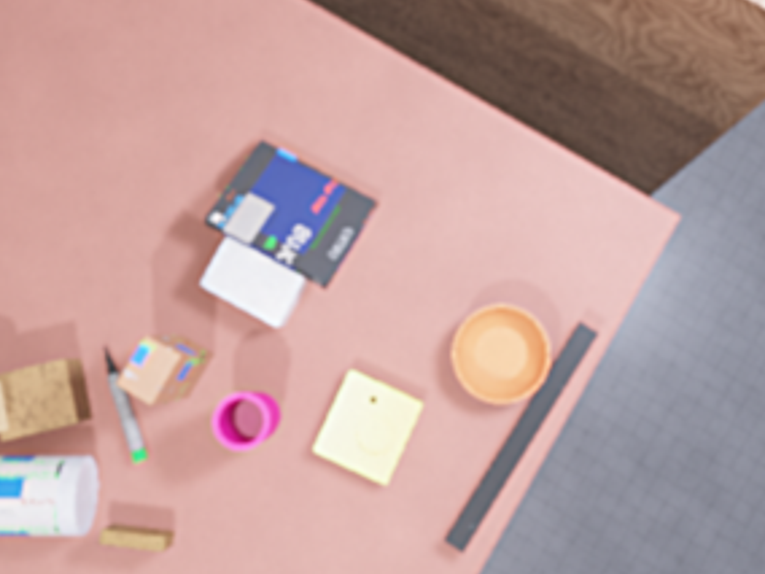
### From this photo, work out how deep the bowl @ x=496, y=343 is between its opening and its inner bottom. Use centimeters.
2.8

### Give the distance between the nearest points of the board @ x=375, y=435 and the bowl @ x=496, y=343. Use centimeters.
4.0

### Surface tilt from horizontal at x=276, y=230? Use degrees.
24

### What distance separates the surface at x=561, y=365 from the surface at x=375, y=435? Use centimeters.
17.3

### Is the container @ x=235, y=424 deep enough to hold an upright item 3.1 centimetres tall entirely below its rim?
Yes

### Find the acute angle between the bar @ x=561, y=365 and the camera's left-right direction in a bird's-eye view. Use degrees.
57

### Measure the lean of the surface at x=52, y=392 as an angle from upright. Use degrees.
90

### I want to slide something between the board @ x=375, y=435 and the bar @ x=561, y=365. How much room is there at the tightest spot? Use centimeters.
6.7

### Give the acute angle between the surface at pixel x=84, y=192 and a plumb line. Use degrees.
90

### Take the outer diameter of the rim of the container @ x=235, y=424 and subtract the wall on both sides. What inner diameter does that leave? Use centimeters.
3.9

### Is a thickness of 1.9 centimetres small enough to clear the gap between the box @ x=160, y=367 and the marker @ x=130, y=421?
Yes

